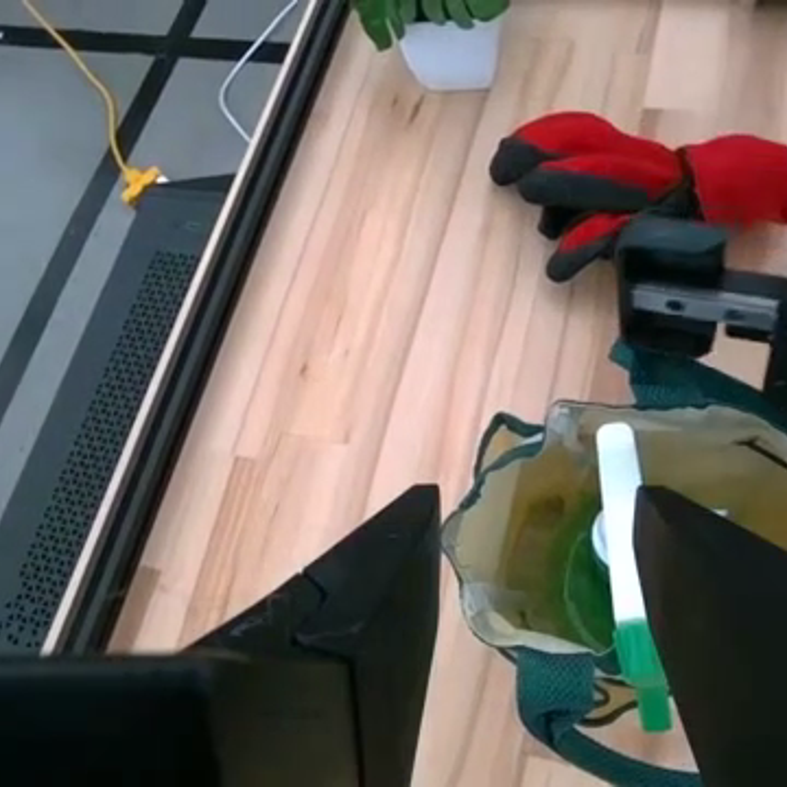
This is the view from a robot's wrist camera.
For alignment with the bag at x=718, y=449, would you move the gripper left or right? Easy: right.
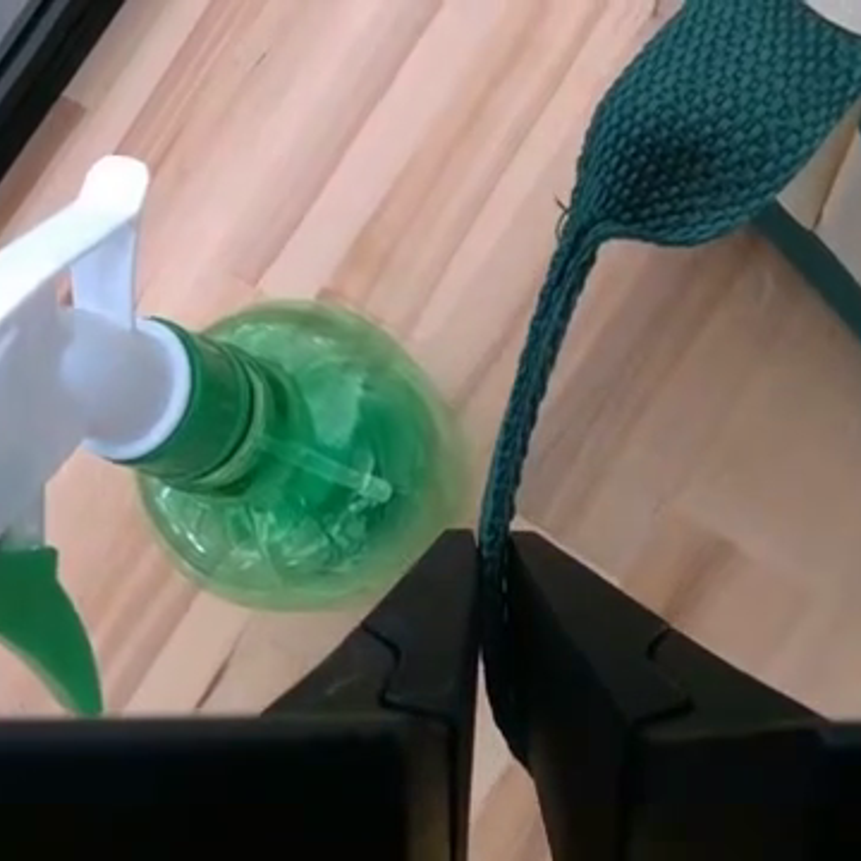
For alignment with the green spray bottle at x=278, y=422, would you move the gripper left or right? Easy: left.
